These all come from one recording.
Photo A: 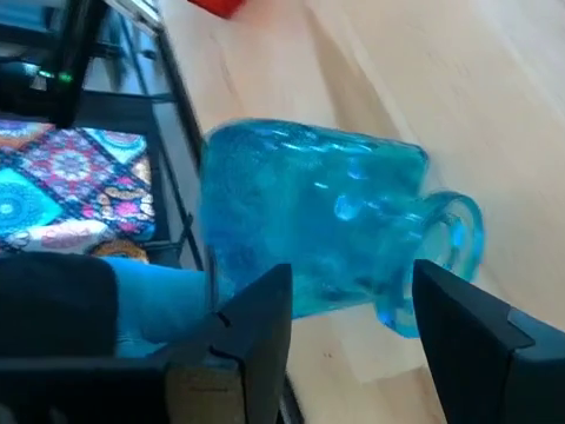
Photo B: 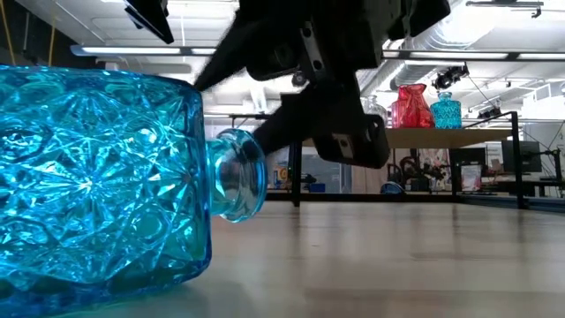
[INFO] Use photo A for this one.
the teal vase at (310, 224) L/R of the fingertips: Left
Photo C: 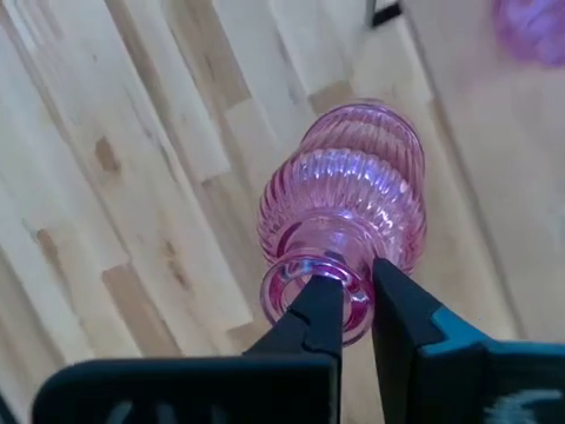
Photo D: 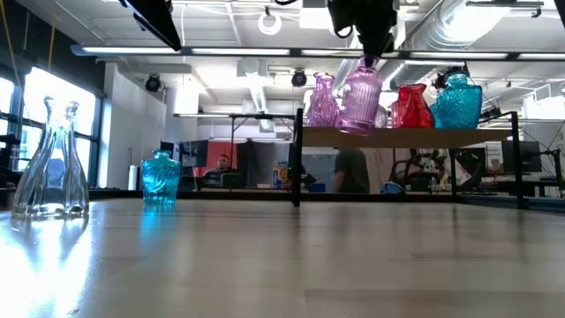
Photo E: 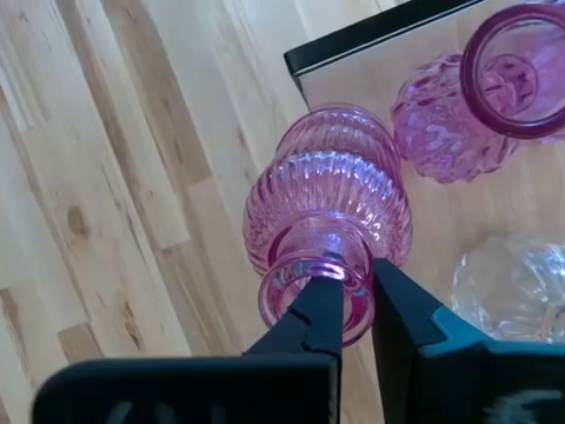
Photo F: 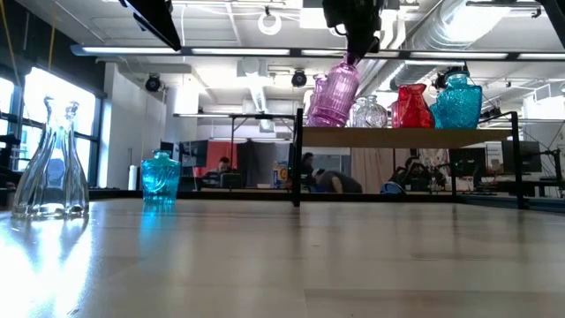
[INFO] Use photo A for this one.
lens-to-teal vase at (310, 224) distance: 13.6 centimetres
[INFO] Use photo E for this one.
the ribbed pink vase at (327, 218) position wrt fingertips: 0.7 centimetres left, 1.4 centimetres up and 0.9 centimetres forward
